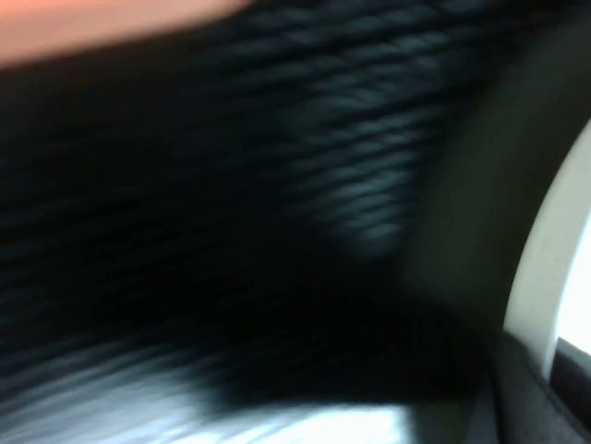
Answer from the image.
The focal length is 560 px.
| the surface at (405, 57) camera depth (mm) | 112 |
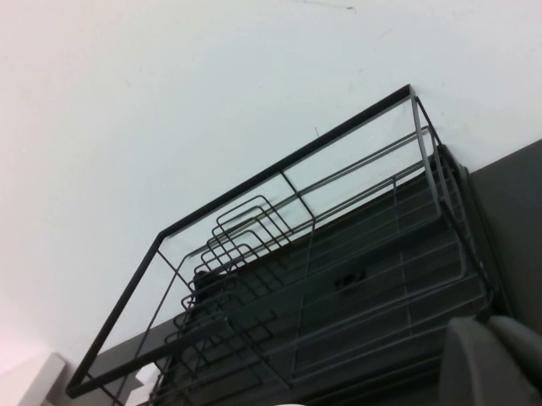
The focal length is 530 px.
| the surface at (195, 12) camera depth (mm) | 612 |
